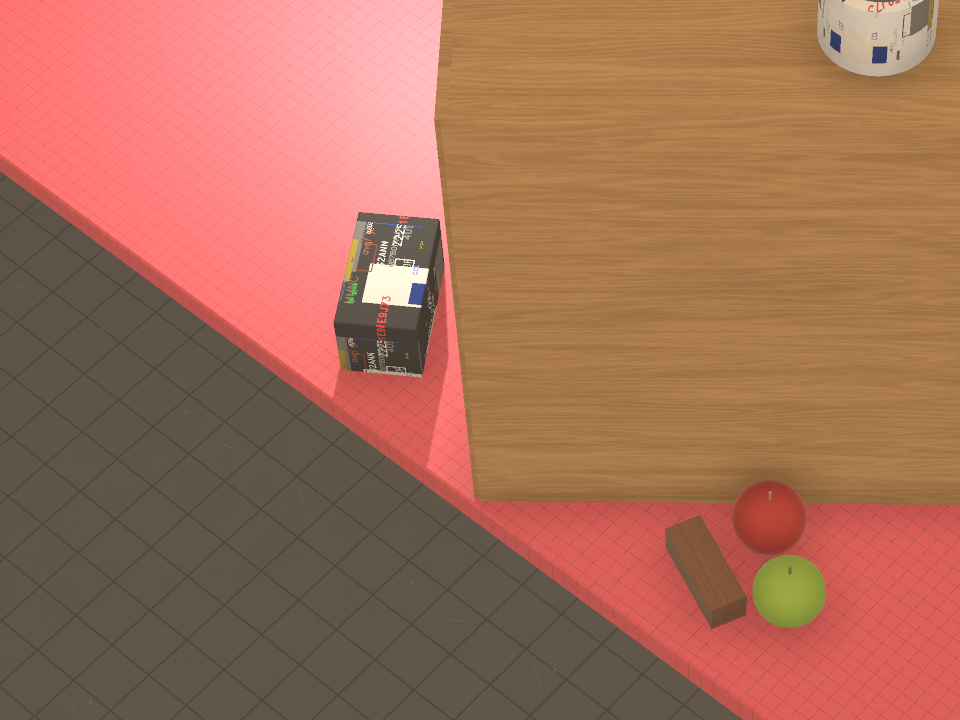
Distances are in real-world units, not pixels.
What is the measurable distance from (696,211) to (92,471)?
1416mm

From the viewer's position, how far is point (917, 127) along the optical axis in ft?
7.46

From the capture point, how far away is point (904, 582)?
263.1 centimetres

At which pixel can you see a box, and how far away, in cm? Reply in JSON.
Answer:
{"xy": [389, 294], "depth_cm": 274.9}

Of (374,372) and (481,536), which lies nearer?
(374,372)

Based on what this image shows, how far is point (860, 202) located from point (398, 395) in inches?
22.60

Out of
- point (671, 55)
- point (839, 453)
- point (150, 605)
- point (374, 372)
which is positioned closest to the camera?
point (671, 55)

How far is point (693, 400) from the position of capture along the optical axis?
2566mm

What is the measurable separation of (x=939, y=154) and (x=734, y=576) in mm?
470

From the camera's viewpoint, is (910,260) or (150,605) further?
(150,605)

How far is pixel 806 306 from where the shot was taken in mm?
2455

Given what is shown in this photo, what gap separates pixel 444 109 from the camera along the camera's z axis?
7.559 feet

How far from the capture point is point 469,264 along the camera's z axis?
7.979ft

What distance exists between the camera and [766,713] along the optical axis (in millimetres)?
2565

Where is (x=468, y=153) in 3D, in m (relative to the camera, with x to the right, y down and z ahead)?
(-0.008, -0.152, 2.322)

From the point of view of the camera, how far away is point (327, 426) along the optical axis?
11.941 ft

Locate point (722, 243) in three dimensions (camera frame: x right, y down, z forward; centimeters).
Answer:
(18.5, -8.9, 239.6)

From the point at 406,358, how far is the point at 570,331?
29.8 centimetres
